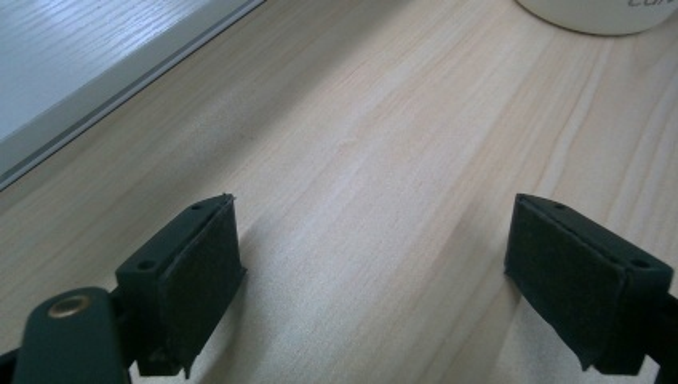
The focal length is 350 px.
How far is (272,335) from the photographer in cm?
12.0

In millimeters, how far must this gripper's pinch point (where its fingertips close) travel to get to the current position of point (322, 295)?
36

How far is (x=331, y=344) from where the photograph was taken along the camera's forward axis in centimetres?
11.8

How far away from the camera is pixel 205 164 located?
0.516 feet

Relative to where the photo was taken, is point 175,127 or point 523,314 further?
point 175,127

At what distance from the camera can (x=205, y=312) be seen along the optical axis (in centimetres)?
8.0

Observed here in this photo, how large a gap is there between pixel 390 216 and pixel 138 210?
107 millimetres

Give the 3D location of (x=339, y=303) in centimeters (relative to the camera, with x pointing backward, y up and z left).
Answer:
(-12.4, -4.0, 0.0)

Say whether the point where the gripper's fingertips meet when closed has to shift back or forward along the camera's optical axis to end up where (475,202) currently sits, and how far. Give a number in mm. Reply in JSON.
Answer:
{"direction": "forward", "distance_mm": 29}

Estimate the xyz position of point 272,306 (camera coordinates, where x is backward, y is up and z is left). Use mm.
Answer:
(-125, -41, 24)

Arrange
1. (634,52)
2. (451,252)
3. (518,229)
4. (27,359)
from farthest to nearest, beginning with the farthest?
(634,52), (451,252), (518,229), (27,359)

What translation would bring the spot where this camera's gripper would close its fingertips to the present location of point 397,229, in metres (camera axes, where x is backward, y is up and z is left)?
(-0.024, -0.007, -0.013)

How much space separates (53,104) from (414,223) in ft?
0.596

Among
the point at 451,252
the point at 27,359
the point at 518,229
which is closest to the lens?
the point at 27,359

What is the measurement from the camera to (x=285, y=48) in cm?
19.3

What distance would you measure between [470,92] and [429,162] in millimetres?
49

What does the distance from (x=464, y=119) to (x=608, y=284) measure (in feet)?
0.363

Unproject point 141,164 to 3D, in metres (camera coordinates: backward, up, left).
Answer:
(-0.159, 0.013, 0.091)

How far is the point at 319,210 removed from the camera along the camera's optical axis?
0.469ft

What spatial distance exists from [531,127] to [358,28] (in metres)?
0.108

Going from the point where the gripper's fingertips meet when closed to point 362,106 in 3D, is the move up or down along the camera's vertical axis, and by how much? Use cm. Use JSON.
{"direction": "up", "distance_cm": 4.9}

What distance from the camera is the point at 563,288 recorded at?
7.9cm

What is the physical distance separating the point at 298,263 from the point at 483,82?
128 mm

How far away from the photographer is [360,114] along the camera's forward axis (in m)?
0.167

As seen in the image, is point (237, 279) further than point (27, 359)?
Yes

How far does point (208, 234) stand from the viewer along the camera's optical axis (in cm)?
8.2
